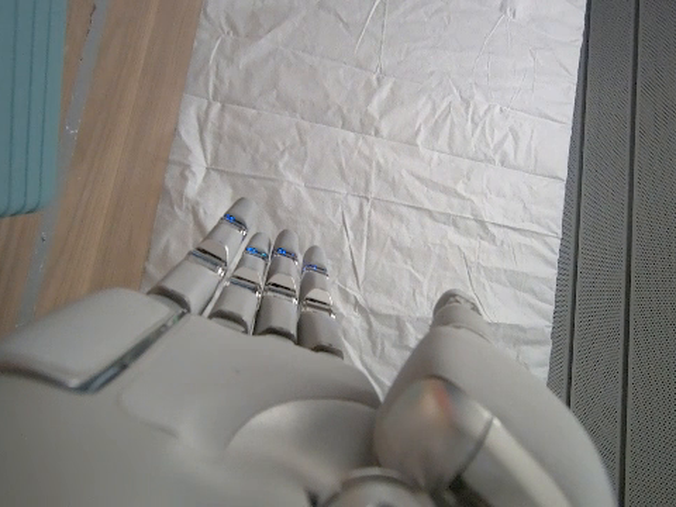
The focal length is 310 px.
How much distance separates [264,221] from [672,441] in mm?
1437

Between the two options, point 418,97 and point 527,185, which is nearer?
point 418,97

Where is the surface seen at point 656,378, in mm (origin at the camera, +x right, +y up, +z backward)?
(1088, -395, -1107)

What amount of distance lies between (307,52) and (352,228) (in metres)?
0.32

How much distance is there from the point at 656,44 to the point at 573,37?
897 millimetres

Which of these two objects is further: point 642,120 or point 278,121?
point 642,120

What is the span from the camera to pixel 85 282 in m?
0.31

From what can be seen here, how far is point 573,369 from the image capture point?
1.35 metres

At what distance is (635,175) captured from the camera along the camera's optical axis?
1282 mm

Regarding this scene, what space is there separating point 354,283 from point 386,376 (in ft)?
0.57

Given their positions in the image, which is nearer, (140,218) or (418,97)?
(140,218)

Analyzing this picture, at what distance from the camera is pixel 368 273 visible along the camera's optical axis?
1.944 feet

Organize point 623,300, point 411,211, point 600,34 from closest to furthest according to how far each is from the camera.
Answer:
point 411,211, point 623,300, point 600,34

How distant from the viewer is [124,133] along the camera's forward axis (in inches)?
13.24

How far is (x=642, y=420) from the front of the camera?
3.660ft

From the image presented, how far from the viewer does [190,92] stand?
0.53m

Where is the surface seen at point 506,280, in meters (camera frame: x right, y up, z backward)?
(0.360, -0.055, -0.685)

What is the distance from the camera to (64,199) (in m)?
0.25

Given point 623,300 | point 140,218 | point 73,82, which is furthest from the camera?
point 623,300

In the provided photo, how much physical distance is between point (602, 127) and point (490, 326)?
1.30 meters

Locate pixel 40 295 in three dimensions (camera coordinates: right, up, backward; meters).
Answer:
(-0.239, -0.031, -0.239)

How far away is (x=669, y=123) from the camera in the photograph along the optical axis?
3.975 feet

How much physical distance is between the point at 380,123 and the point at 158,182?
41.4 centimetres
